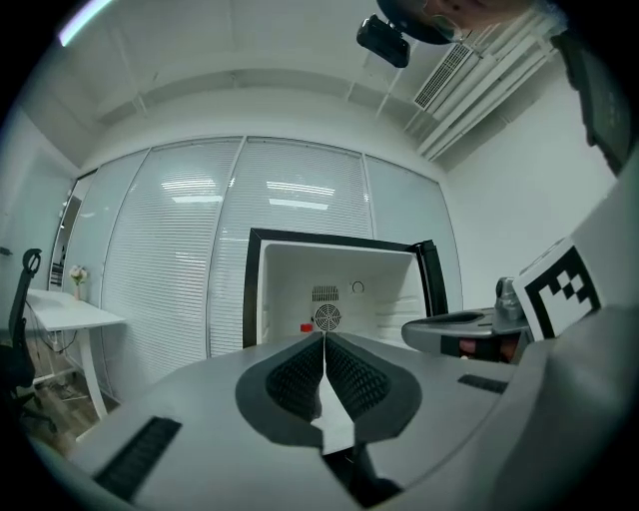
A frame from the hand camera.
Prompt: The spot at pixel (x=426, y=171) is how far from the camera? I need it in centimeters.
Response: 161.0 cm.

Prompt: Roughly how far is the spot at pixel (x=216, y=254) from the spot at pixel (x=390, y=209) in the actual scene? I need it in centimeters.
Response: 146.3 cm.

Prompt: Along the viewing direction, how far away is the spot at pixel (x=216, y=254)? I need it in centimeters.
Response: 87.4 cm.

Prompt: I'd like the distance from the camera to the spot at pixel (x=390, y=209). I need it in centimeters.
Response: 129.3 cm.

